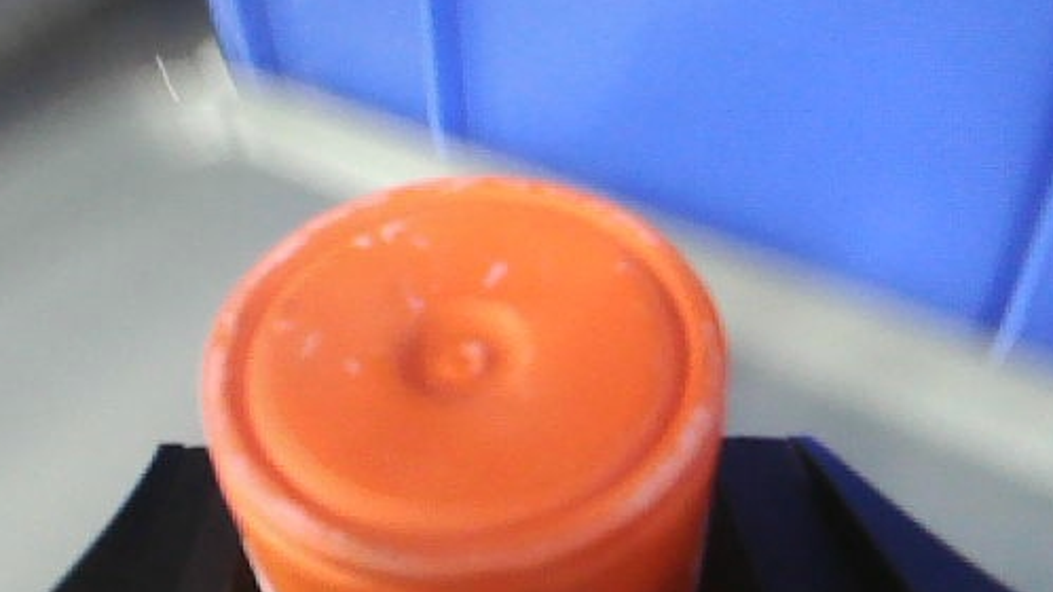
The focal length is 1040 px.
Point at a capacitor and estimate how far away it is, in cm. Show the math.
Location: (464, 392)
Opposite edges: (216, 473), (715, 473)
Size in the image = 715 - 216 = 499 px
Real size ~ 3.7 cm
Distance = focal length * real size / size in the image = 1040 * 3.7 / 499 = 7.7 cm
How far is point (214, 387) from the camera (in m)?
0.08
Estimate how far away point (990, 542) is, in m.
0.20
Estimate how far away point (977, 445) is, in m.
0.21
